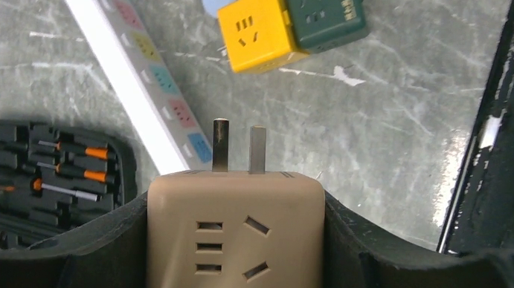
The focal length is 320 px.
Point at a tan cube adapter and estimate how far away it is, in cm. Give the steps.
Position in the image: (236, 221)
Endpoints: (148, 221), (323, 223)
Span in pixels = √((323 - 148)² + (223 - 221)²) = 175 px
True span ≈ 5.6 cm
Depth = focal length × true span / span in pixels = 320 × 5.6 / 175 = 10.2 cm
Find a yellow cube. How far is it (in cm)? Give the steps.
Position in the image: (255, 24)
Endpoints: (226, 45), (290, 20)
Span in pixels = √((290 - 226)² + (45 - 20)²) = 69 px
True span ≈ 6.1 cm
Depth = focal length × true span / span in pixels = 320 × 6.1 / 69 = 28.3 cm
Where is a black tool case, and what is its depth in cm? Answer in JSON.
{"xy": [34, 214], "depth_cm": 44.2}
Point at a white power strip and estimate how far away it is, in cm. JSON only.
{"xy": [167, 128], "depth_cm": 30.1}
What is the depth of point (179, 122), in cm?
32.9
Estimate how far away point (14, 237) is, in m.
0.460
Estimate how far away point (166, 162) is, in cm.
30.3
